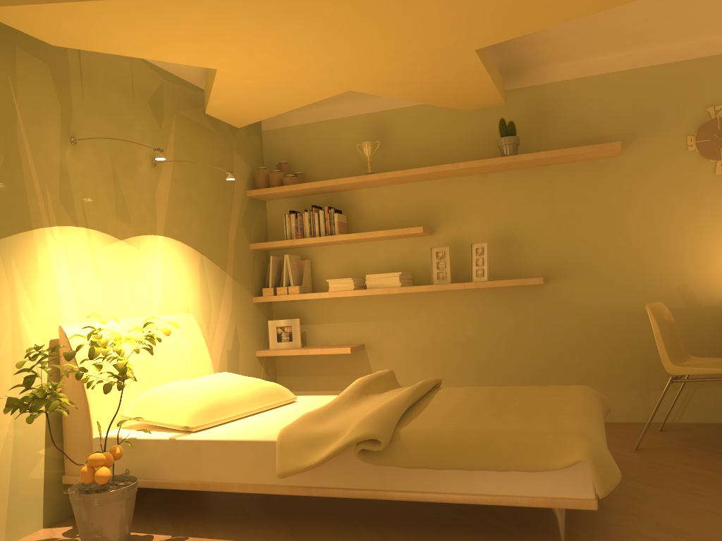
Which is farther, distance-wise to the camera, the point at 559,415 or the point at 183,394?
the point at 183,394

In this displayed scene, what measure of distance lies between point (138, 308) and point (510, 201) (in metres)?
2.52

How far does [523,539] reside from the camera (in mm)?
2299

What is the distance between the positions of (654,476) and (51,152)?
3226mm

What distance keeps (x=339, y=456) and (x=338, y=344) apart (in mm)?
2345

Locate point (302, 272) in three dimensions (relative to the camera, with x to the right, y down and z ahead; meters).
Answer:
(-0.45, 0.01, 4.80)

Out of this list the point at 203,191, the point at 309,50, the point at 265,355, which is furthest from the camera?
the point at 265,355

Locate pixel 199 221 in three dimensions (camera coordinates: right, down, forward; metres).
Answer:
(-1.05, -0.32, 4.07)

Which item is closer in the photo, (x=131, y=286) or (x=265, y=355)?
(x=131, y=286)

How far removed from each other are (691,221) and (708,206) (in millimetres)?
134

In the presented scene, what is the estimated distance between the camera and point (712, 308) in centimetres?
391

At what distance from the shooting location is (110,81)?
3.38 m

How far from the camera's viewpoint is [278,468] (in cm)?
238

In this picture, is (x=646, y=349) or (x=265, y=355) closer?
(x=646, y=349)

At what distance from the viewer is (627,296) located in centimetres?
408

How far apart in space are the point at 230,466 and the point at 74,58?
2.16 m

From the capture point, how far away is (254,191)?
4668 mm

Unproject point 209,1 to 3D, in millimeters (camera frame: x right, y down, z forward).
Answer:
(-606, -1081, 2507)

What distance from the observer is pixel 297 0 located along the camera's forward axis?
255cm

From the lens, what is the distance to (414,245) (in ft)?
15.0

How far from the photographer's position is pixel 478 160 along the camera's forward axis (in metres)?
4.12

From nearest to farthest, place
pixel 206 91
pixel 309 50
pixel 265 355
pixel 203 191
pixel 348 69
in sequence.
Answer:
pixel 309 50, pixel 348 69, pixel 206 91, pixel 203 191, pixel 265 355

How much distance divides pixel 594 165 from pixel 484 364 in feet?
5.05
